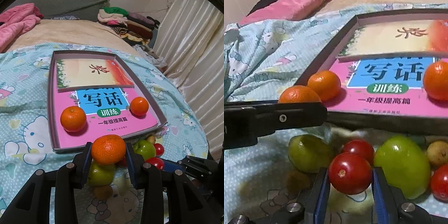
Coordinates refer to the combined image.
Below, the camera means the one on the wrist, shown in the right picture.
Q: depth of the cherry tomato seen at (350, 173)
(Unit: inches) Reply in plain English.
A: The distance between the lens and the cherry tomato seen at (350, 173) is 4 in.
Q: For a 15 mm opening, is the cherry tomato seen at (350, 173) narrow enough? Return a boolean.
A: False
